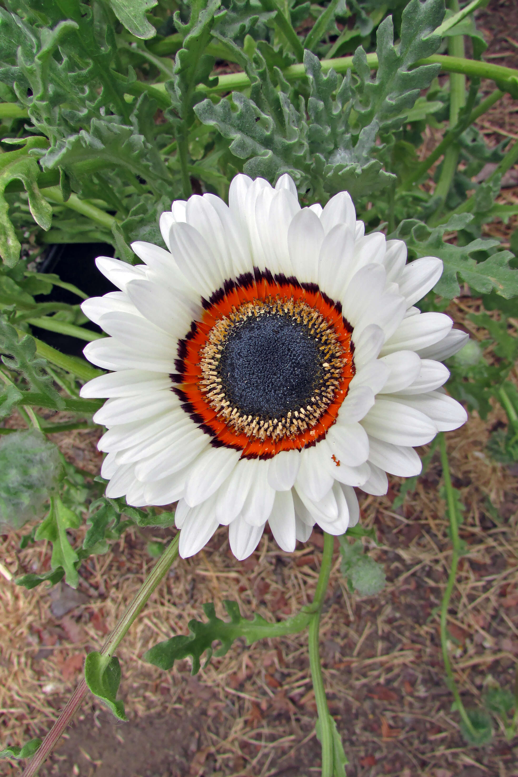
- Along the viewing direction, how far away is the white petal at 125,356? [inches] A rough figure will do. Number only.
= 6
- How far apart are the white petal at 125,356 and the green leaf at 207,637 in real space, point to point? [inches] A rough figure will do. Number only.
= 3
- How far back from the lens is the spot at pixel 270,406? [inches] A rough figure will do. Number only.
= 6
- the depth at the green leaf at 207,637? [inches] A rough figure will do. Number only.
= 7
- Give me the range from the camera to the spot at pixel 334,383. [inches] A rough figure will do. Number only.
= 6
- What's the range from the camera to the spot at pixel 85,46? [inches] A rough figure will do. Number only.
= 6
